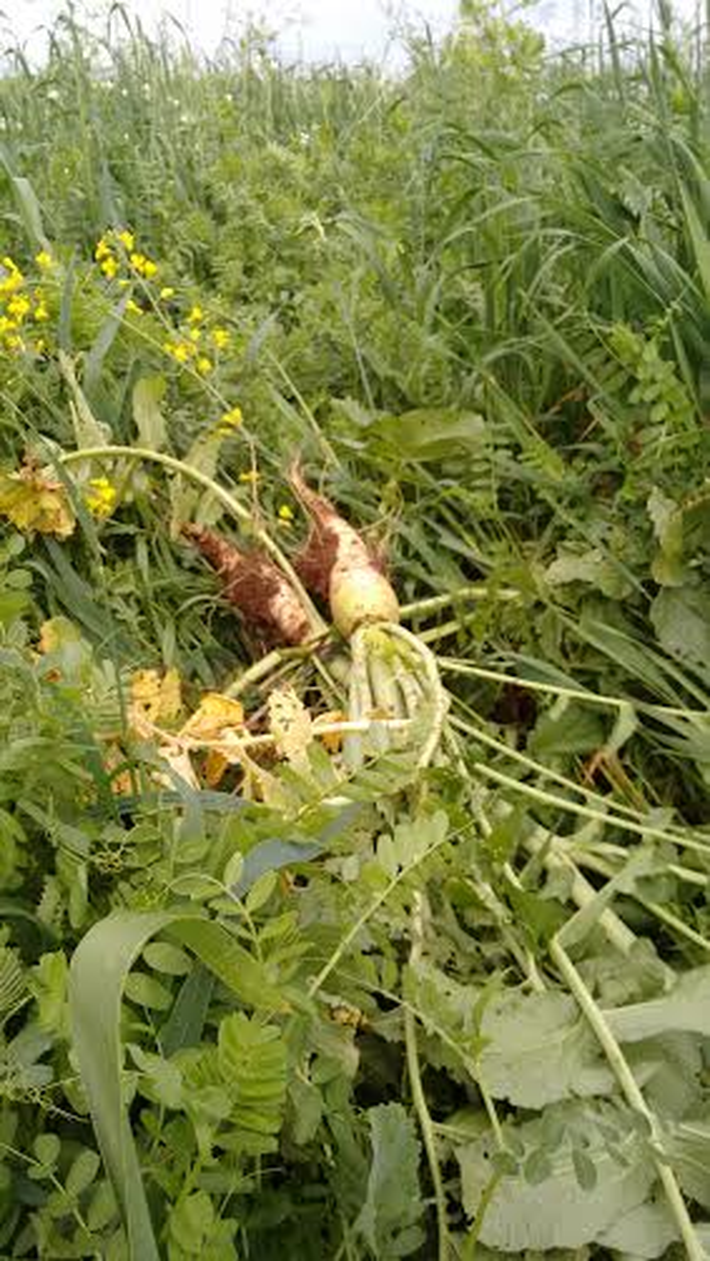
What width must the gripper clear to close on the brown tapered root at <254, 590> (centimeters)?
5.0

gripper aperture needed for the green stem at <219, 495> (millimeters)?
10

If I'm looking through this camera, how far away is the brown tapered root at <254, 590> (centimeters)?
177.1

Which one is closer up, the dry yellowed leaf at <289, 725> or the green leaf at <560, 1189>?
green leaf

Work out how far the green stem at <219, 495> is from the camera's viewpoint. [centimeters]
183.4

